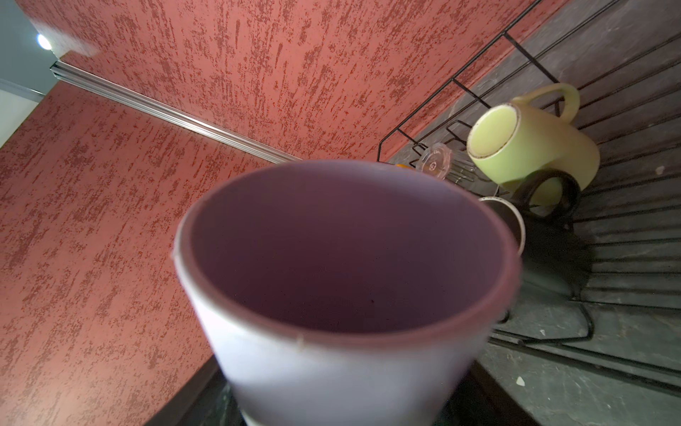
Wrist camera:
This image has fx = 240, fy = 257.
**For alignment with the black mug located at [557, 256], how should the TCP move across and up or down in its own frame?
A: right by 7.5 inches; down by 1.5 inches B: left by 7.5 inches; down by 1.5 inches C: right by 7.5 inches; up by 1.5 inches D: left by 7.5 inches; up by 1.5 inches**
A

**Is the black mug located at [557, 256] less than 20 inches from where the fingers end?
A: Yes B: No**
A

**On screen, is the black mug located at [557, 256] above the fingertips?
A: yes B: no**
A

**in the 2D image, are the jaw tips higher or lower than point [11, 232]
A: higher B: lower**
B

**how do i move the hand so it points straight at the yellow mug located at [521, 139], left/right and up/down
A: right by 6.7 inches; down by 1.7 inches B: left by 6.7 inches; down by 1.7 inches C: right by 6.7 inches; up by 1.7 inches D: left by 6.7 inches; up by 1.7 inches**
C

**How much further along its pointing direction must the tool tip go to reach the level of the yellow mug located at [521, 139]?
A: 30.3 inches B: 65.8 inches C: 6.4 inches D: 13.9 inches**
C

